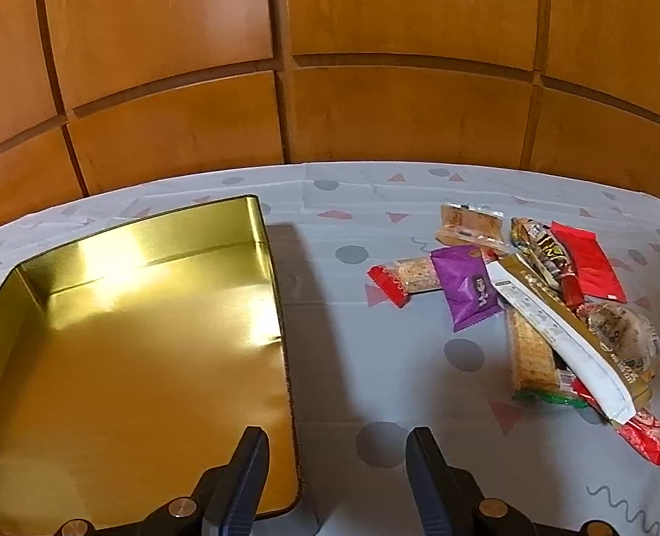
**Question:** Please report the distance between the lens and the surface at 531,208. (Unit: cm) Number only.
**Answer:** 43.3

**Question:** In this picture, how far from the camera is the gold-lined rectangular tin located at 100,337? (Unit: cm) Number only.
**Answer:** 27.0

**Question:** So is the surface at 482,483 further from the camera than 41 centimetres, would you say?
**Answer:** No

